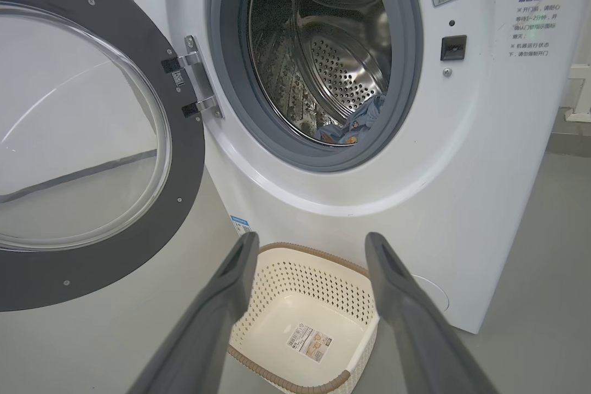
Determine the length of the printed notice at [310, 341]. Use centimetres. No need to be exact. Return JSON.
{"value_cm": 7}
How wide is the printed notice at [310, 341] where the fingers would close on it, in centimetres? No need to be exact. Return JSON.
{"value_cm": 5}
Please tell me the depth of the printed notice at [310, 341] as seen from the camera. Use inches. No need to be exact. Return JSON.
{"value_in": 20}
